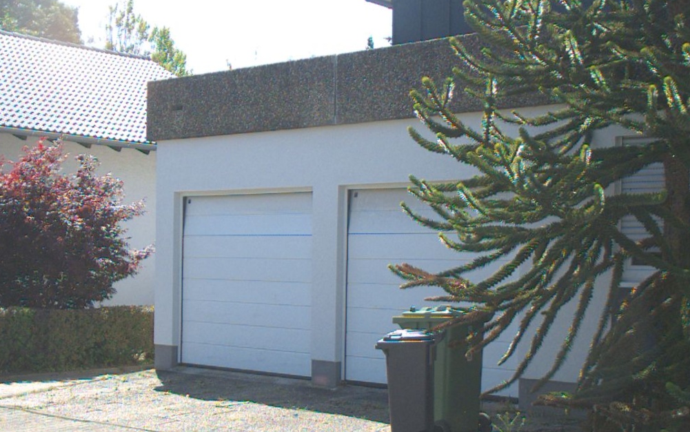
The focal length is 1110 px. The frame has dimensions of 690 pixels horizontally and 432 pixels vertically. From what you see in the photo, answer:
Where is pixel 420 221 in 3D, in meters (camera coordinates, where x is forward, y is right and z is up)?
(12.05, 0.80, -0.06)

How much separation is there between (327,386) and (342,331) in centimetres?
61

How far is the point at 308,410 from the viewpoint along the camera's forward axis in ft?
35.9

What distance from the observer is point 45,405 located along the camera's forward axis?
1129cm

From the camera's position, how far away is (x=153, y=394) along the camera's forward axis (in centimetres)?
1201

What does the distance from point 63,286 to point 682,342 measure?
1084 cm

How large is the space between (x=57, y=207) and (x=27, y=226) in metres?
0.55

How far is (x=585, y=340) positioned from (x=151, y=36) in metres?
49.0

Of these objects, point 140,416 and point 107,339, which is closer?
point 140,416

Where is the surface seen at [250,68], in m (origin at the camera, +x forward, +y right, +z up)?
(13.38, -1.14, 1.68)

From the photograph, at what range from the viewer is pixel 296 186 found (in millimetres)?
13031

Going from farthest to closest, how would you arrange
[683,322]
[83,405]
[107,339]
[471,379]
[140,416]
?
[107,339], [83,405], [140,416], [471,379], [683,322]

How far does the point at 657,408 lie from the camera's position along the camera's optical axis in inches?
304

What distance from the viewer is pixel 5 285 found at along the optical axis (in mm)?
16881

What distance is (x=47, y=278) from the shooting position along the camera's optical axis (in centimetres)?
1669

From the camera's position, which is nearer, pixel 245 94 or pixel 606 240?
pixel 606 240

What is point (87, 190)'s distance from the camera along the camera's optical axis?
17317 millimetres

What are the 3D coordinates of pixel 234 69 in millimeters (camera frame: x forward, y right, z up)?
(13740, -1367, 1719)

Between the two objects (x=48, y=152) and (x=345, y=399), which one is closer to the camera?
(x=345, y=399)

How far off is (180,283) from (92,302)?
4.03 metres

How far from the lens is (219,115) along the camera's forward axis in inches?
538

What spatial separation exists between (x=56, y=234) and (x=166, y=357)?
3.15 metres

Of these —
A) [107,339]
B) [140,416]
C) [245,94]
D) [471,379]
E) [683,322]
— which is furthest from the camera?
[107,339]
